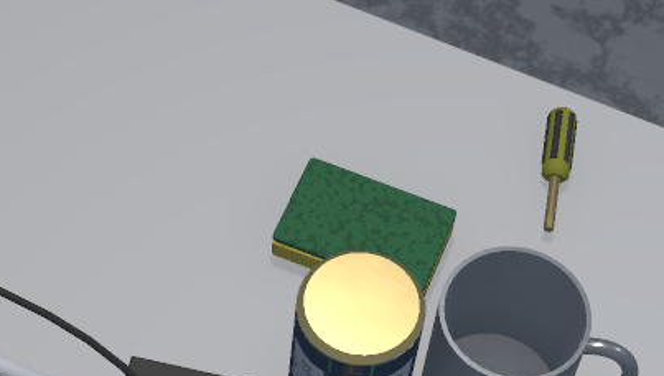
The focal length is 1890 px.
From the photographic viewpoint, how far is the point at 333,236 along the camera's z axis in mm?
1197

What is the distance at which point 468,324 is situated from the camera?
3.849 feet

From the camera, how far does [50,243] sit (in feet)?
3.96

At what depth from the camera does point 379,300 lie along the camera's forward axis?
1076mm

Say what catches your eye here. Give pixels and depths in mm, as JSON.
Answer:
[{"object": "can", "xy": [355, 345], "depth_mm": 1060}, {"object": "sponge", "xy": [361, 221], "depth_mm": 1204}, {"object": "screwdriver", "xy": [557, 157], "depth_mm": 1246}]

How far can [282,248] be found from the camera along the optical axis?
1.20 metres
